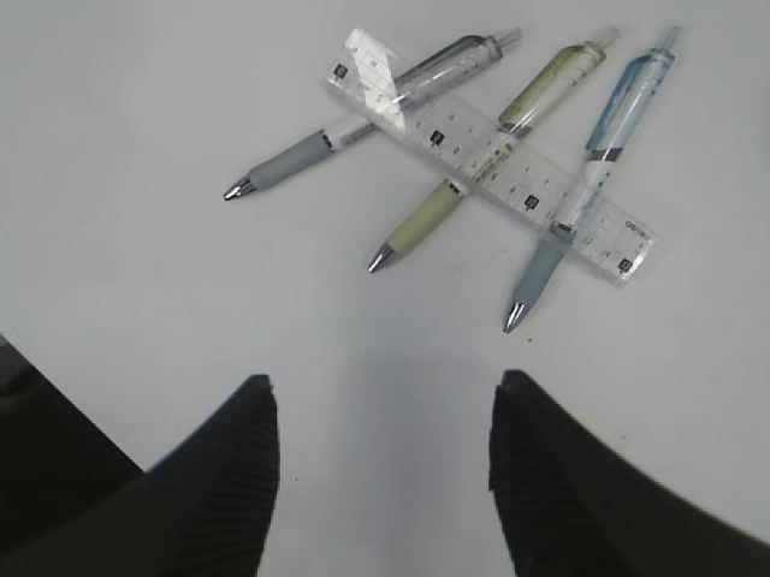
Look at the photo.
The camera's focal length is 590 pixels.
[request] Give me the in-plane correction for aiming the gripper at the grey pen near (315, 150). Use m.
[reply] Left: 0.027 metres, up: 0.011 metres
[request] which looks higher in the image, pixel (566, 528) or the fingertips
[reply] The fingertips
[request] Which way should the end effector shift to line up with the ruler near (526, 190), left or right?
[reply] Right
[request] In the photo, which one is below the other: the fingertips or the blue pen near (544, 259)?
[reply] The fingertips
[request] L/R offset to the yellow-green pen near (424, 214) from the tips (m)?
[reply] Right: 0.022 metres
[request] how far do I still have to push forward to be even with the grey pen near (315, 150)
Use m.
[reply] 0.164 metres
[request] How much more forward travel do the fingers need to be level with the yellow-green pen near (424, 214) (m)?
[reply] 0.154 metres
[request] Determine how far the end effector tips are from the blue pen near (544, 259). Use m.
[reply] 0.166 metres
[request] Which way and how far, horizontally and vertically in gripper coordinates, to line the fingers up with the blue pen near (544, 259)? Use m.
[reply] Right: 0.076 metres, down: 0.035 metres
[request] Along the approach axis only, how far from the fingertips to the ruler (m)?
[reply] 0.152 metres
